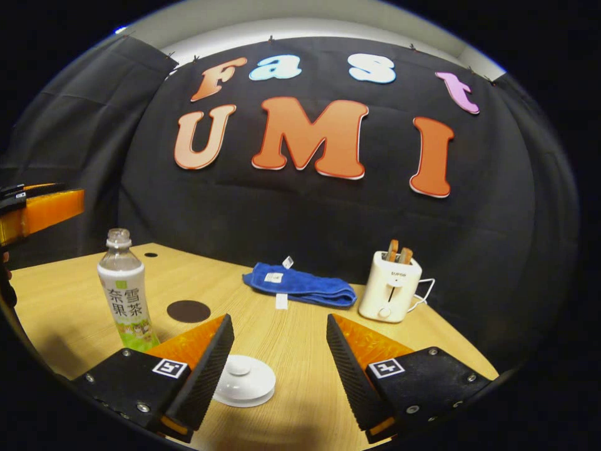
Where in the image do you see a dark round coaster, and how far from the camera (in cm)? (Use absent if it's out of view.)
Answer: x=188, y=311, 33 centimeters
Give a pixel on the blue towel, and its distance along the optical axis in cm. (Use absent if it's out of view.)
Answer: x=299, y=285, 53 centimeters
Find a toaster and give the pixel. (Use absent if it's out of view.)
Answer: x=391, y=287
